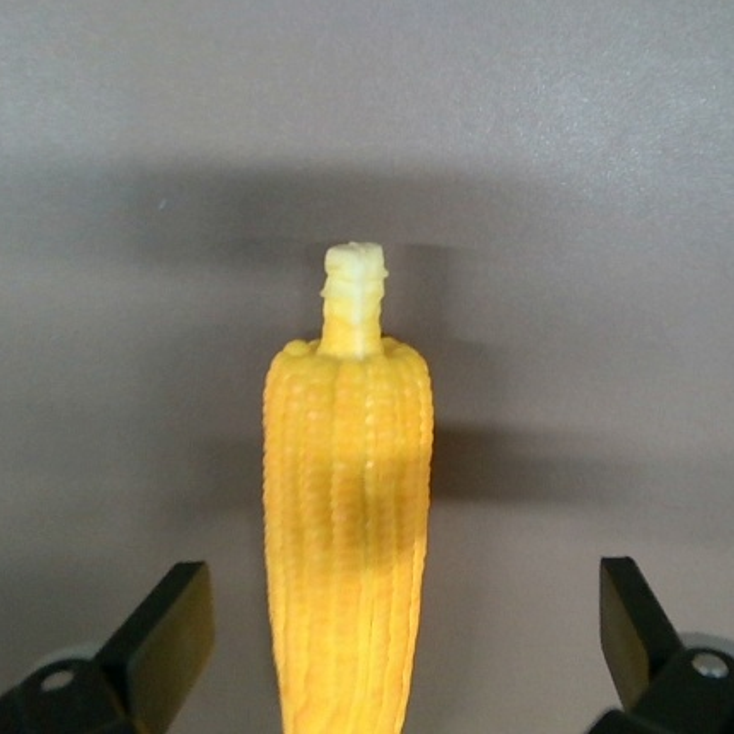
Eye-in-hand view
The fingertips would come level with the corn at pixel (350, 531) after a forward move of 0.9 inches.
